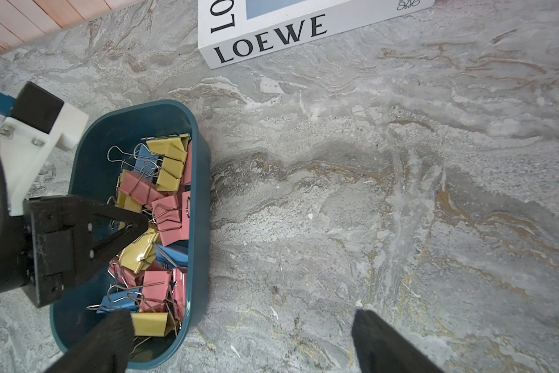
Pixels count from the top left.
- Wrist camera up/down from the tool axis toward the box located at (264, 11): Up
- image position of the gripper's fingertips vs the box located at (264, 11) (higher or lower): Lower
